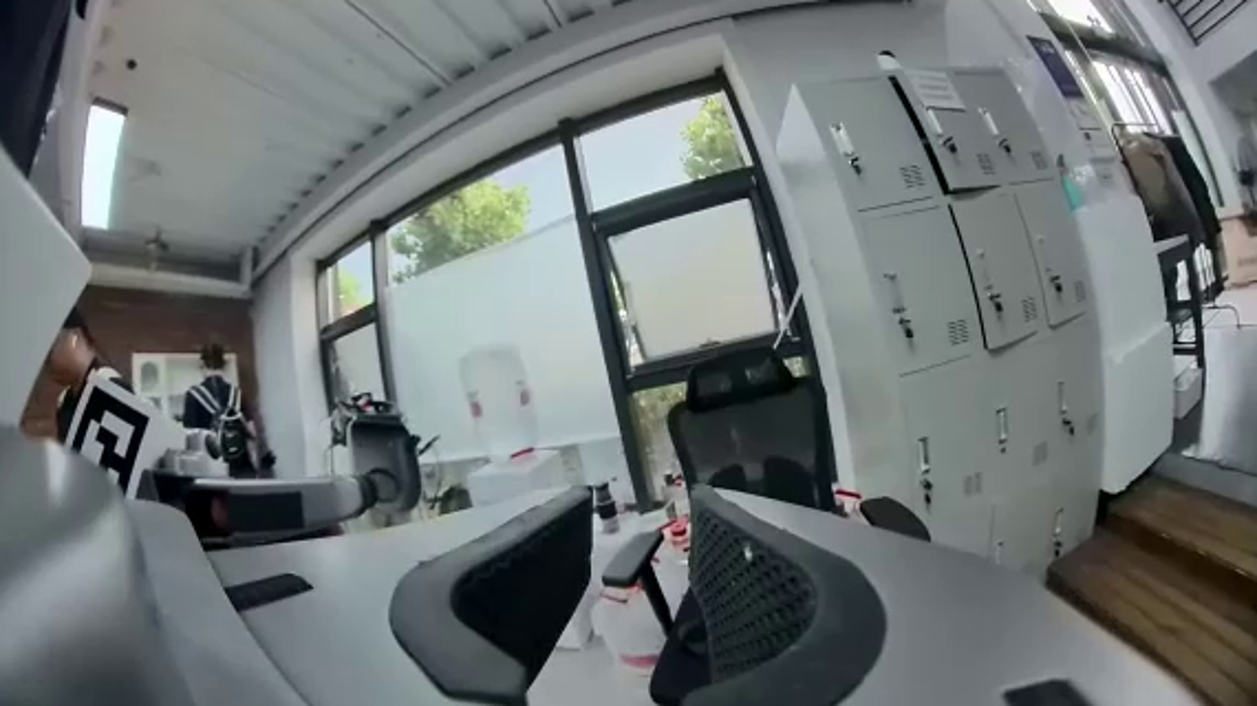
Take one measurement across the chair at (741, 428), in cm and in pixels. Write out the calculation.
Physical size: about 50.5 cm
Opposite edges: (669, 428), (828, 428)
Apparent size = 828 - 669 = 159 px
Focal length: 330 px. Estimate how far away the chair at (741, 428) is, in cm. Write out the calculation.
Distance = focal length * physical size / apparent size = 330 * 50.5 / 159 = 104.8 cm
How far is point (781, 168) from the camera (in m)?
1.182
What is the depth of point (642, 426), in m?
1.615
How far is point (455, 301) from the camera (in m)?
1.983
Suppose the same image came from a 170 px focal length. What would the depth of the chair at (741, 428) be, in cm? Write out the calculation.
Distance = focal length * physical size / apparent size = 170 * 50.5 / 159 = 54.0 cm
